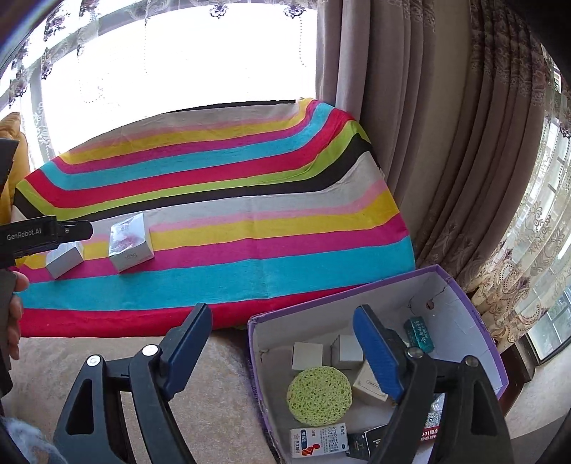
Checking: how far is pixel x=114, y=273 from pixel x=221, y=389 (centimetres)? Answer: 24.7 centimeters
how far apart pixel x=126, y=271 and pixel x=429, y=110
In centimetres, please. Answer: 84.3 centimeters
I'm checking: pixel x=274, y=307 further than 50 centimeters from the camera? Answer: no
